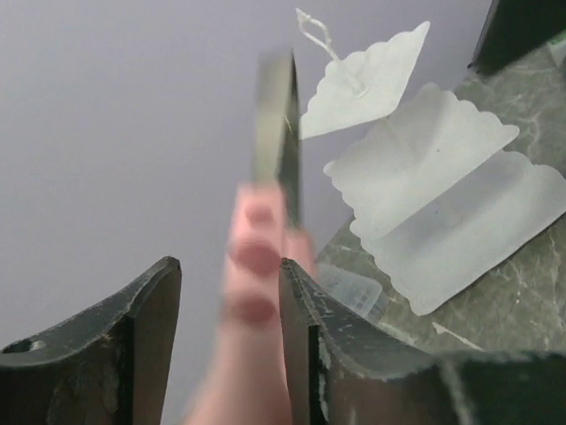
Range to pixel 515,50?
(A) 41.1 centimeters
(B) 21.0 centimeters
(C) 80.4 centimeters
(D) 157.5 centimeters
B
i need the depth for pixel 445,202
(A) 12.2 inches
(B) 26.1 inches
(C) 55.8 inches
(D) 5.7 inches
B
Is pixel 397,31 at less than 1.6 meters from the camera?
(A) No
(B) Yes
B
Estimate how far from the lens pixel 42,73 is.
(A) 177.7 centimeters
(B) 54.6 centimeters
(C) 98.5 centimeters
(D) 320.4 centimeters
B
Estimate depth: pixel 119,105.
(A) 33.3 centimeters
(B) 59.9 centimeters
B
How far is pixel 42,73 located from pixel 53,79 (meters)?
0.014 meters
